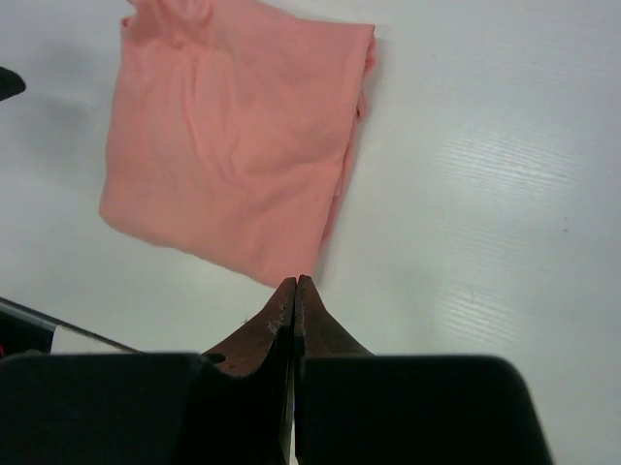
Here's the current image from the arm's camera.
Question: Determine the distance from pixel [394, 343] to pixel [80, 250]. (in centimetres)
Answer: That's roughly 33.8 centimetres.

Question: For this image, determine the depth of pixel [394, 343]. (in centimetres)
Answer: I'd say 34.3 centimetres.

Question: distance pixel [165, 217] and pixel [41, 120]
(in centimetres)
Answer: I get 19.3 centimetres.

